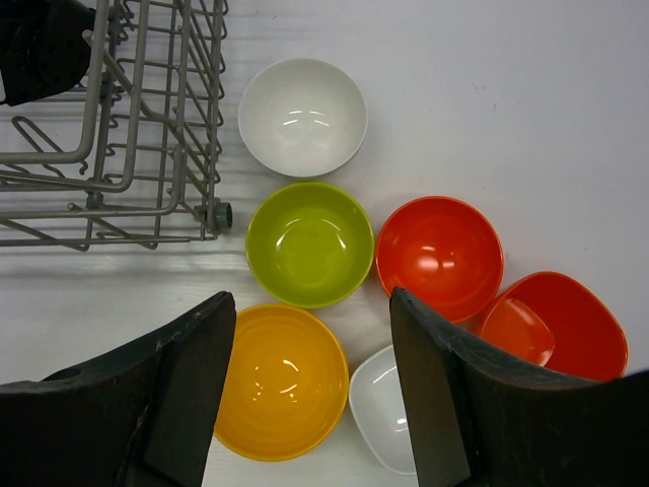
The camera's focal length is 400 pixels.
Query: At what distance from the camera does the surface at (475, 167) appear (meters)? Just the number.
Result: 0.425
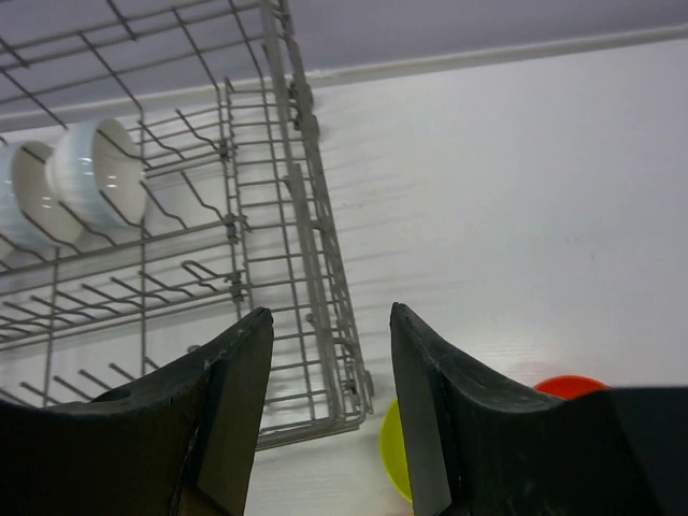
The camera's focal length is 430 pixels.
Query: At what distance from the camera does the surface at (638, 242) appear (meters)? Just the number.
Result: 0.463
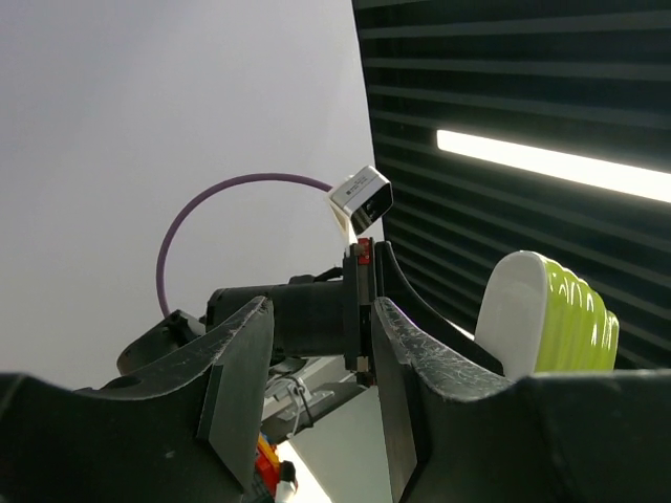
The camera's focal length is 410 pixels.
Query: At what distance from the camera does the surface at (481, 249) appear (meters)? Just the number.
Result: 2.619
